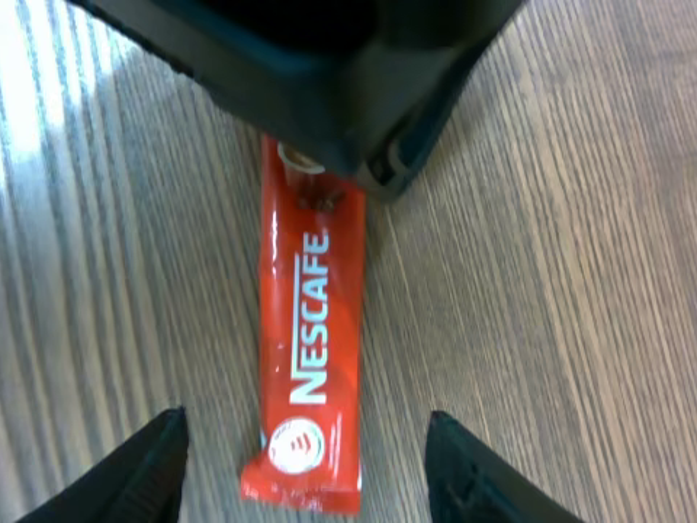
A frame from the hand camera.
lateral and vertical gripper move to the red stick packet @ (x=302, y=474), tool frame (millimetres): 1 left / 36 down
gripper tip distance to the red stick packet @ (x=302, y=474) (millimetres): 42
